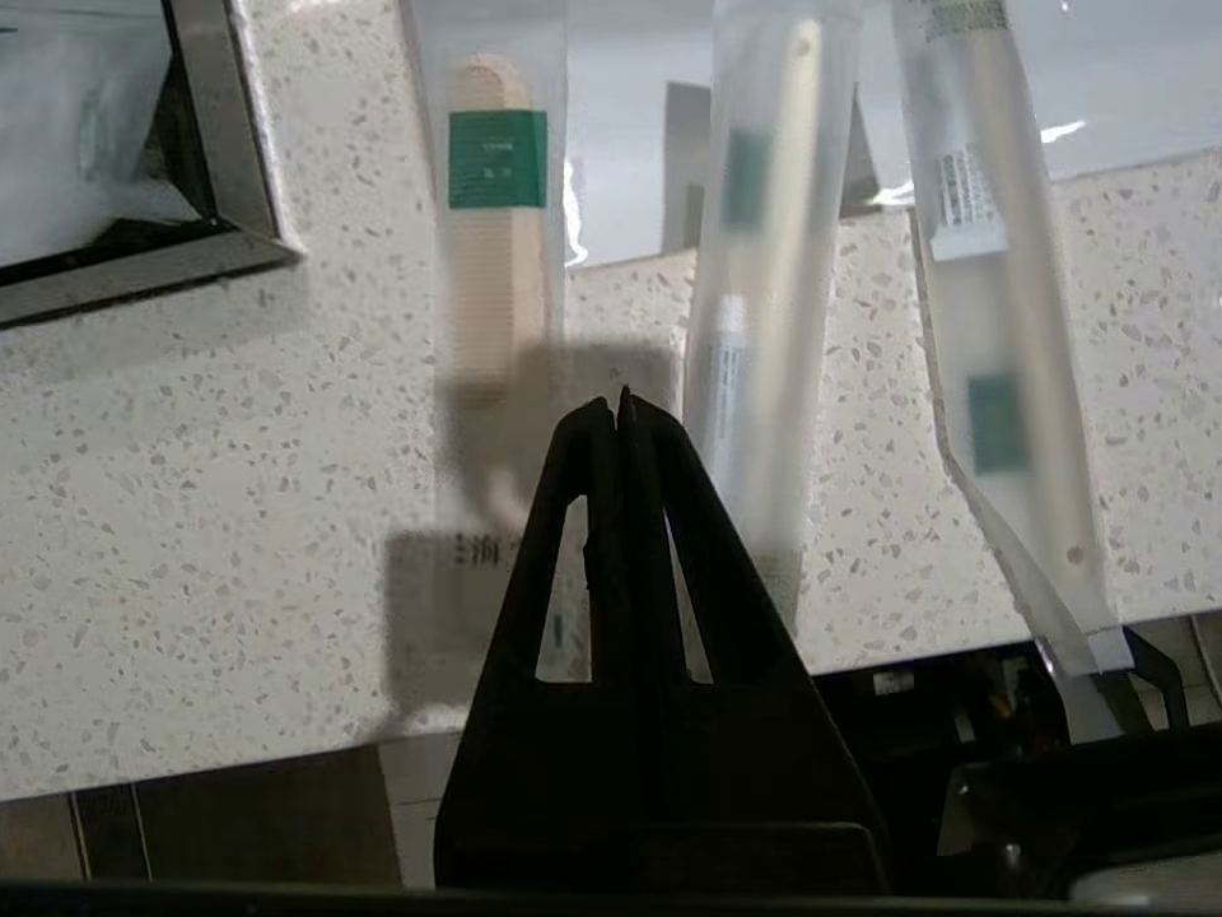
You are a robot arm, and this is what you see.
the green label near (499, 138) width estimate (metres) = 0.028
